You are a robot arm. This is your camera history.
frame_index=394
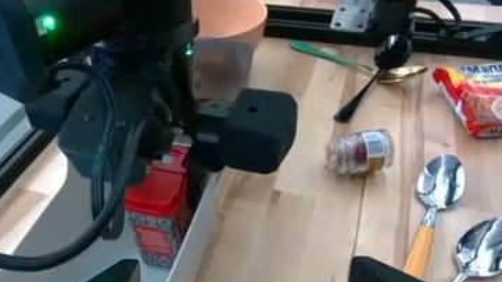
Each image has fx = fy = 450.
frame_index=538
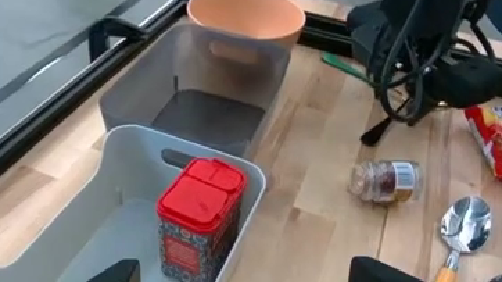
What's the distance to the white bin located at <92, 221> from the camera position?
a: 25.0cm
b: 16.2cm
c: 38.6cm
c
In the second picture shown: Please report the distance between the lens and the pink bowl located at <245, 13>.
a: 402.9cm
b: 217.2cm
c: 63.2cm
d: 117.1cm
c
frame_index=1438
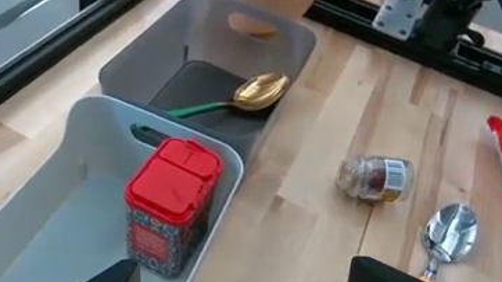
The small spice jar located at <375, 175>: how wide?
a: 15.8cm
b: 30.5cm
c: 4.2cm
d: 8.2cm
c
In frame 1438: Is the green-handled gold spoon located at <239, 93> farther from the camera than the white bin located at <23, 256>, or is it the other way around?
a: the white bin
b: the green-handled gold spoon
b
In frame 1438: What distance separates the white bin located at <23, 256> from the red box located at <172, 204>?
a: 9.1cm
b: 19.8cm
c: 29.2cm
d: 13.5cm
d
